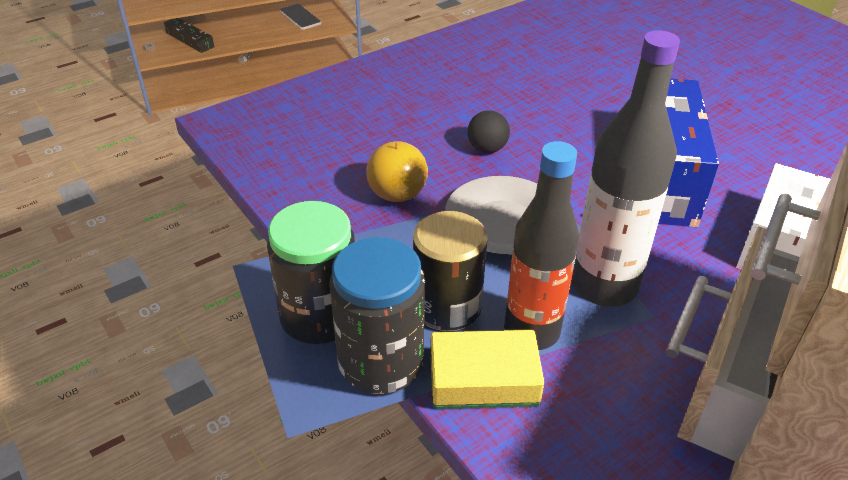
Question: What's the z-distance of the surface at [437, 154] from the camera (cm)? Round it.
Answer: roughly 106 cm

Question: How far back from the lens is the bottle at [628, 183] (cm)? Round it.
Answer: roughly 74 cm

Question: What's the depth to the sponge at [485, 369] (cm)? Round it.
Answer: roughly 75 cm

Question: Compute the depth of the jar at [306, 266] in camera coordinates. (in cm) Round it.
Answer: roughly 74 cm

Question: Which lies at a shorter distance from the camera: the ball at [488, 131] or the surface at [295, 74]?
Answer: the ball at [488, 131]

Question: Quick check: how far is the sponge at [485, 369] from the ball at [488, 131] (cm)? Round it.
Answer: roughly 38 cm

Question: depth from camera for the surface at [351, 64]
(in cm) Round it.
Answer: roughly 123 cm

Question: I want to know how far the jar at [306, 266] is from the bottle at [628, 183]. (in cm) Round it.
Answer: roughly 31 cm

